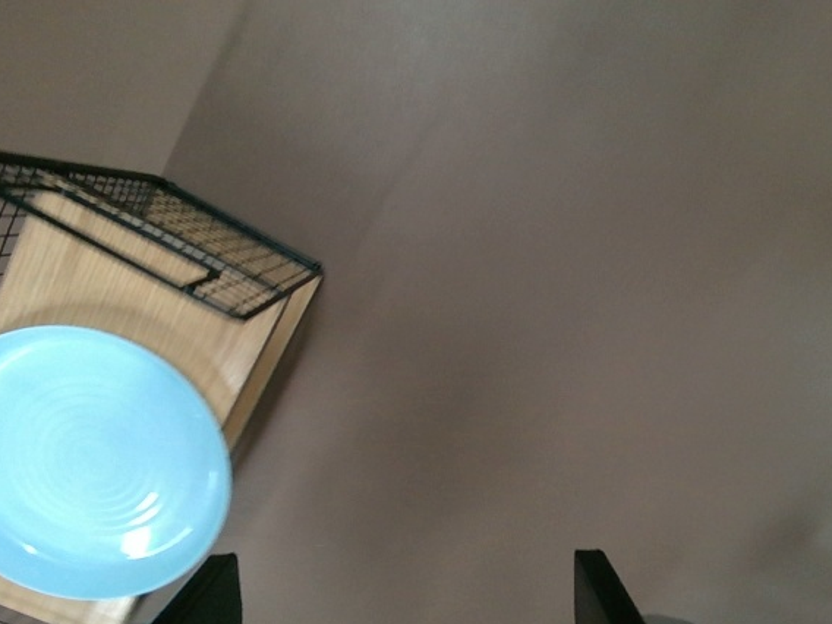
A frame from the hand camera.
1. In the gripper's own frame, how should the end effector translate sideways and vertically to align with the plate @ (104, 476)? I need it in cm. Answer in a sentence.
You'd move 20.5 cm left and 4.1 cm down.
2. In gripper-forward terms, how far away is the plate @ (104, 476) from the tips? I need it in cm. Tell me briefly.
19.4 cm or so.
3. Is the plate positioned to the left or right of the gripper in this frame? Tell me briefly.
Left, that's it.
